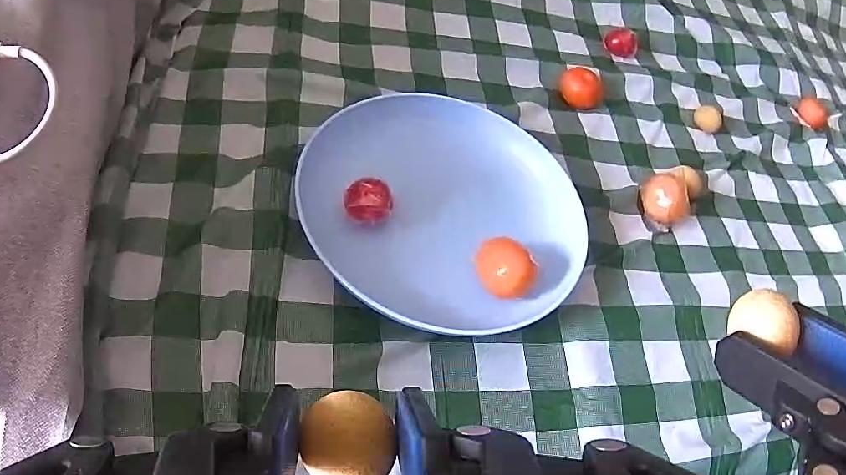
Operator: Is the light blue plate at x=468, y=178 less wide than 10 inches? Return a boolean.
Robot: True
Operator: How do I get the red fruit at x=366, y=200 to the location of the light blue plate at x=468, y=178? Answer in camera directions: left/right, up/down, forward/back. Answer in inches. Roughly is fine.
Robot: 3 right, 1 up, 2 forward
